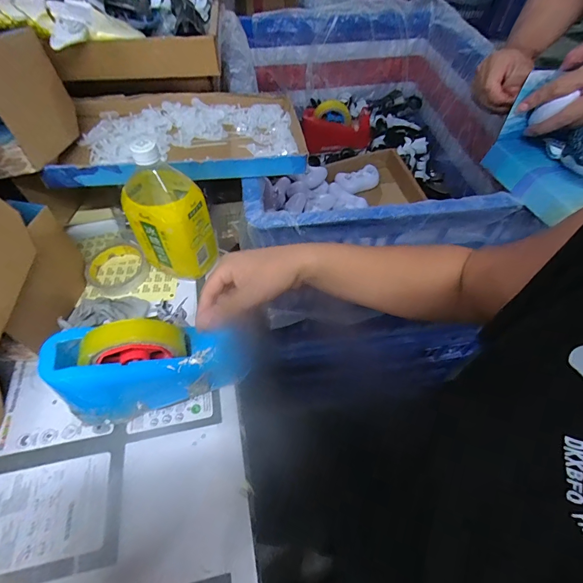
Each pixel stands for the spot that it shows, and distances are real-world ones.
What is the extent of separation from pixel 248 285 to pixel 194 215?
0.15 metres

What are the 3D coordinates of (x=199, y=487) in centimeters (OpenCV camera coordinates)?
(-9.7, 20.9, 36.5)

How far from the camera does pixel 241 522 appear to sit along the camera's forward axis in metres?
0.35

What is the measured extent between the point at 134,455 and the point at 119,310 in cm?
19.6

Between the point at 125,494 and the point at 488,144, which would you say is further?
the point at 488,144

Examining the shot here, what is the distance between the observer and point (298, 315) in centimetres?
62.0

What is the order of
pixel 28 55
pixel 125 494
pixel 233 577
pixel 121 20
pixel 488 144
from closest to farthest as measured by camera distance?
1. pixel 233 577
2. pixel 125 494
3. pixel 28 55
4. pixel 121 20
5. pixel 488 144

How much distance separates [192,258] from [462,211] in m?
0.39

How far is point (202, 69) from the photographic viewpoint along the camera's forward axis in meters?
0.56

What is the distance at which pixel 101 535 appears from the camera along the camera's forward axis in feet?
1.11

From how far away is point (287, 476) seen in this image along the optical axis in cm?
58.8

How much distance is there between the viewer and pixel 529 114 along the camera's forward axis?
1.601ft

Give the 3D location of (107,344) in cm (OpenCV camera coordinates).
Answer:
(-18.3, 5.3, 34.1)

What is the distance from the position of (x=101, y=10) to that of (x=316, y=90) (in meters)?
0.69

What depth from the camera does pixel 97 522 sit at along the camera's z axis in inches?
13.54

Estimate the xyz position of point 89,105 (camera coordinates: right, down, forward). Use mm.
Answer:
(-334, -308, 567)

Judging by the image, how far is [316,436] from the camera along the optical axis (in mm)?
616

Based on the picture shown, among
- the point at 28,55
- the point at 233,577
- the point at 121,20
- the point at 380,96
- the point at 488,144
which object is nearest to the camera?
the point at 233,577

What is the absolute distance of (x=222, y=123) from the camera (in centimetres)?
59.1

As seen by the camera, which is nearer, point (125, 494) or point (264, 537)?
point (125, 494)

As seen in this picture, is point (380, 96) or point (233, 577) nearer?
point (233, 577)

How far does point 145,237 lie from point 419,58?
105.9 cm

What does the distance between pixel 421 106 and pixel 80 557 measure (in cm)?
129.6
